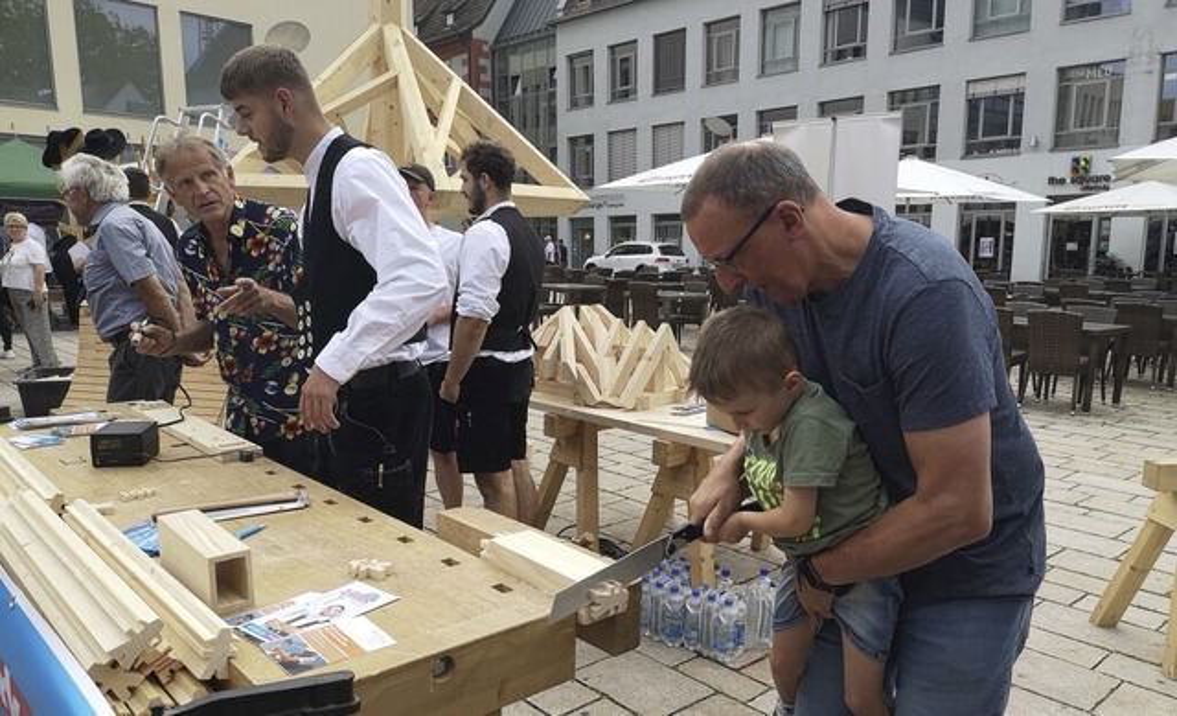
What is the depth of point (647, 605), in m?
3.521
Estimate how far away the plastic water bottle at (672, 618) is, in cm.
346.1
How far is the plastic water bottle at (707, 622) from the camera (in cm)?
338.1
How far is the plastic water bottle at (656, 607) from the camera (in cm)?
351.0
